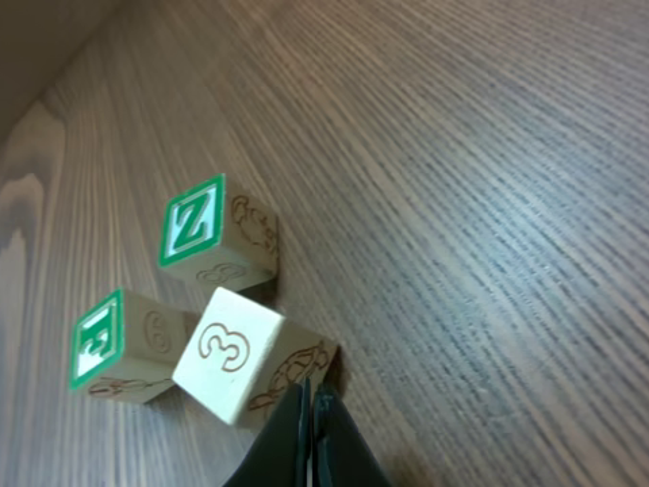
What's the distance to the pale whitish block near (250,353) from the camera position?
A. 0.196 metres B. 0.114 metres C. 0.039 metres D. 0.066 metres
B
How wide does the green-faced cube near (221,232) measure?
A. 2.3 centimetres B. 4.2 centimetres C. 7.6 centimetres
B
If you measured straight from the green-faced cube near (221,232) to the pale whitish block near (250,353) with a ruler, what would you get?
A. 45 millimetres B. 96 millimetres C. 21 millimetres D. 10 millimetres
A
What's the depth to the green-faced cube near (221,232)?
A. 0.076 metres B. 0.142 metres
B
